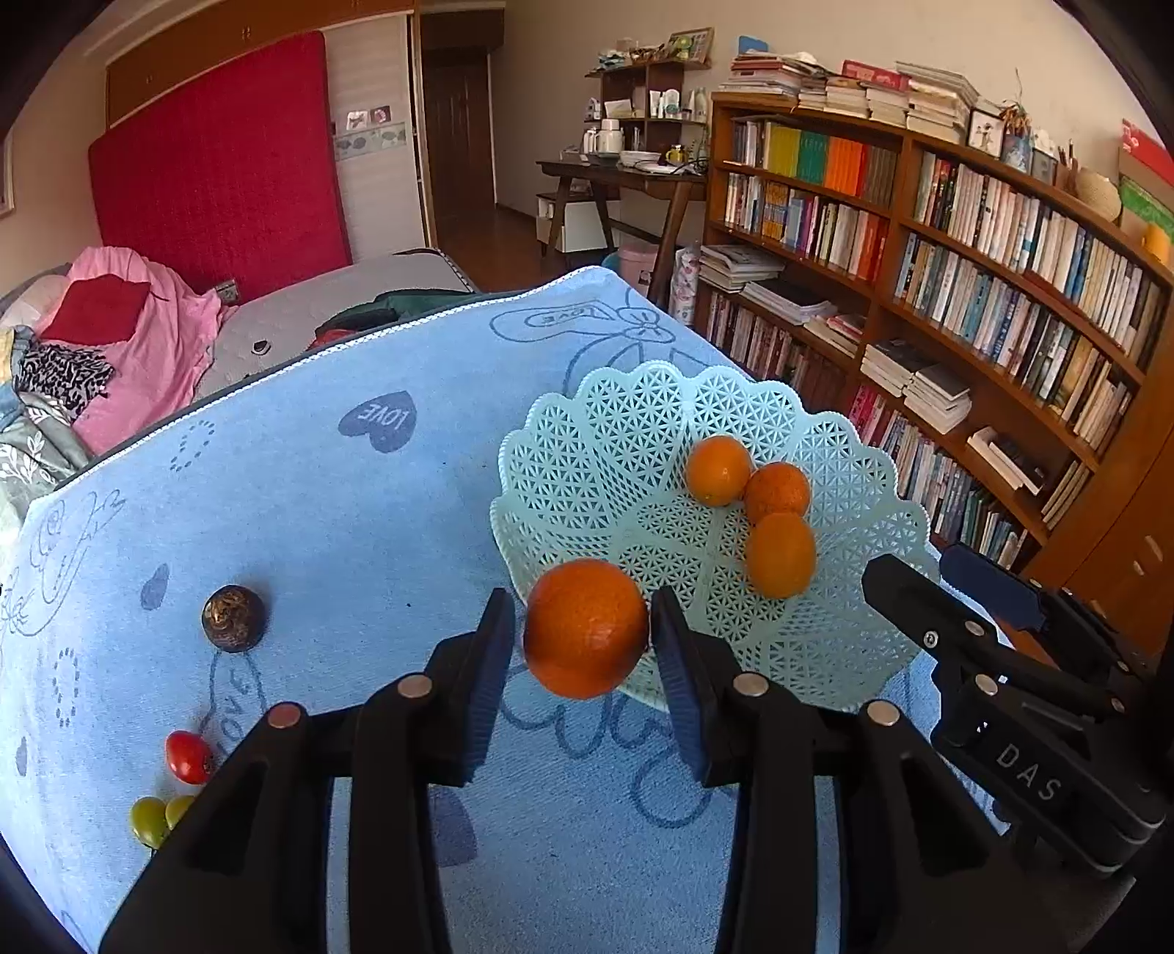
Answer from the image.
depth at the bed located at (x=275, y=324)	133.4 centimetres
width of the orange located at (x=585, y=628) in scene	3.0 centimetres
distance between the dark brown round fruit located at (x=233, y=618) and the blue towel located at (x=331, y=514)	9.4 centimetres
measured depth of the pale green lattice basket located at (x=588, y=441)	25.2 centimetres
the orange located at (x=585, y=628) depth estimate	10.1 centimetres
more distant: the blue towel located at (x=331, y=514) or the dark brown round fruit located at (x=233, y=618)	The blue towel
